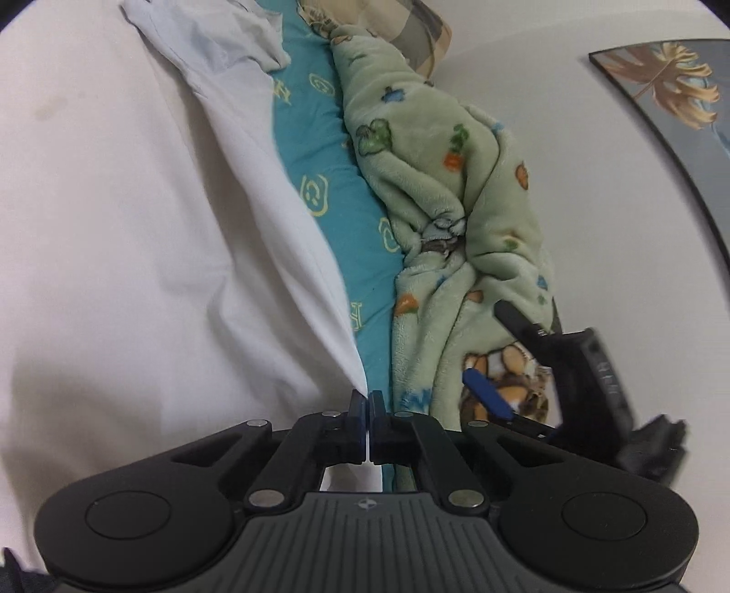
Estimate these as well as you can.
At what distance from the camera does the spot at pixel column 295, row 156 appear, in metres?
Approximately 0.39 metres.
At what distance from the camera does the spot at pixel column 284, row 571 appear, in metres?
Approximately 0.04 metres.
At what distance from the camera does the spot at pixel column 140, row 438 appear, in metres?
Approximately 0.15 metres.
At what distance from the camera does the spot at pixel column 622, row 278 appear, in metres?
Approximately 0.65 metres.
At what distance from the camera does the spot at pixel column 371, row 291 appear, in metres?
Approximately 0.47 metres.
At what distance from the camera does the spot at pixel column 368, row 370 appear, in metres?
Approximately 0.42 metres.
